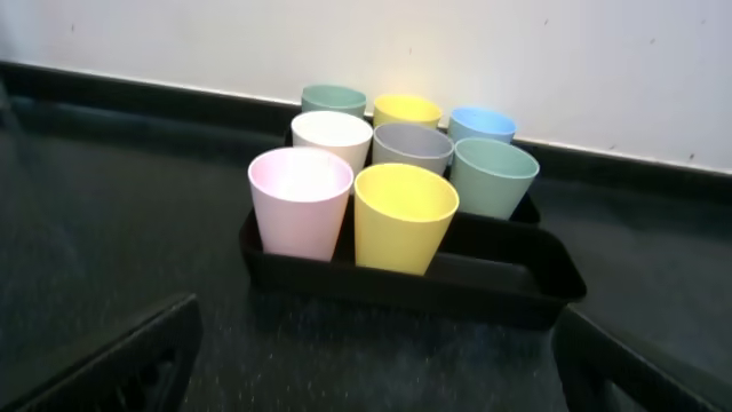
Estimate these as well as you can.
Report the depth value at the point at (484, 28). Measure in millimetres. Answer in JSON.
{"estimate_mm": 414}

Report the depth value at the point at (21, 359). Measure in millimetres. Answer in JSON.
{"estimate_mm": 225}

Report the depth value at the point at (140, 120). Measure in millimetres. Answer in JSON.
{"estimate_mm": 507}

